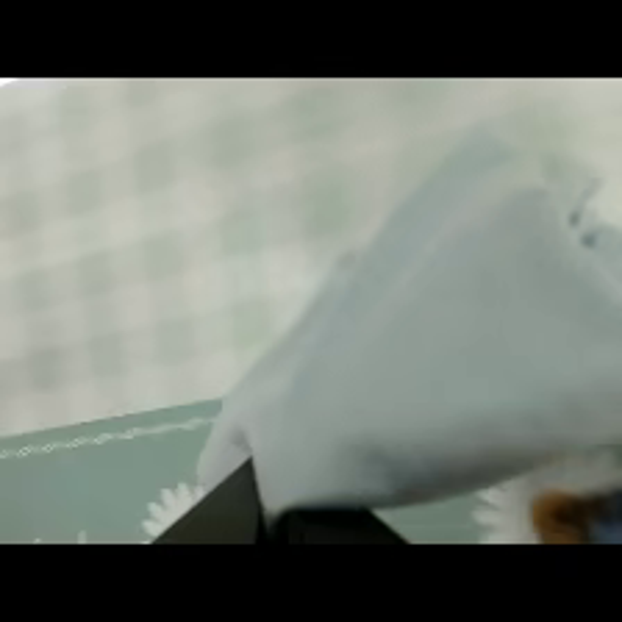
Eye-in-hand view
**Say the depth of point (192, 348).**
59.3 cm

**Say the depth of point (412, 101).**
49.1 cm

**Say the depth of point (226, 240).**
56.8 cm

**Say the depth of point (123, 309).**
61.6 cm

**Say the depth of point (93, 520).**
64.1 cm

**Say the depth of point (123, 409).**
62.6 cm

